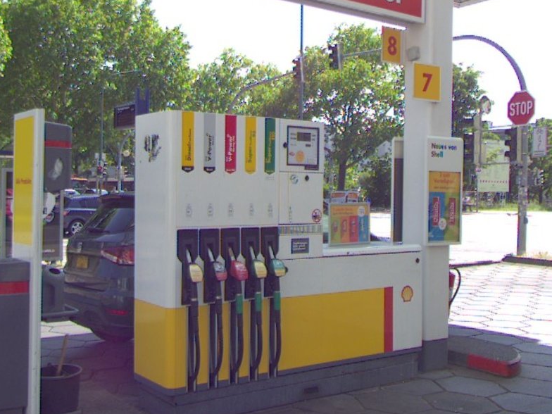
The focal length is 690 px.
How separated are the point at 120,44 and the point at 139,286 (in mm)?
53537

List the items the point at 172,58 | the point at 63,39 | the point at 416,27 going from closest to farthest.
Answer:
1. the point at 416,27
2. the point at 63,39
3. the point at 172,58

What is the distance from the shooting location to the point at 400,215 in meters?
6.08

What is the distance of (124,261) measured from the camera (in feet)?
15.4

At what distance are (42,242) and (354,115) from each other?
54911 mm

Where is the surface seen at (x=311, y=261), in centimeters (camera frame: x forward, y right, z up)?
(502, 24, -37)

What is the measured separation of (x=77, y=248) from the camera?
608 centimetres

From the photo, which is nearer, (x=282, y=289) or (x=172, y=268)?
(x=172, y=268)

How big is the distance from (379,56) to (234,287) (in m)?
2.58

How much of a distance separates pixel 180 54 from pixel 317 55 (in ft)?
61.7

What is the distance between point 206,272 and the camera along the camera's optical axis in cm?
435

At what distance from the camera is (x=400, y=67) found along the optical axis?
6078 mm

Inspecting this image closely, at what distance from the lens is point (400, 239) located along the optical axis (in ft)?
19.7

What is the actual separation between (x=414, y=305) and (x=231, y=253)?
6.04 feet

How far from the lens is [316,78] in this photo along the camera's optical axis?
223 feet

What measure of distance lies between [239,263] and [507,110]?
52.3 ft

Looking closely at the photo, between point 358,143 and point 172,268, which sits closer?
point 172,268

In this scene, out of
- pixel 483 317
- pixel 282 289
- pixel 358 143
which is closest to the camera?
pixel 282 289

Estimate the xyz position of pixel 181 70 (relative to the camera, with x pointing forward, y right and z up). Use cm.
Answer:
(5830, -813, 1122)

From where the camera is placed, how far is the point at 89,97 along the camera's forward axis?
172ft

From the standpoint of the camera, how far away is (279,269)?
485 cm

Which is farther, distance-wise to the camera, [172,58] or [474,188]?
[474,188]

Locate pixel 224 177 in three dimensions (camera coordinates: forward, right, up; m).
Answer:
(4.54, -0.34, 0.19)
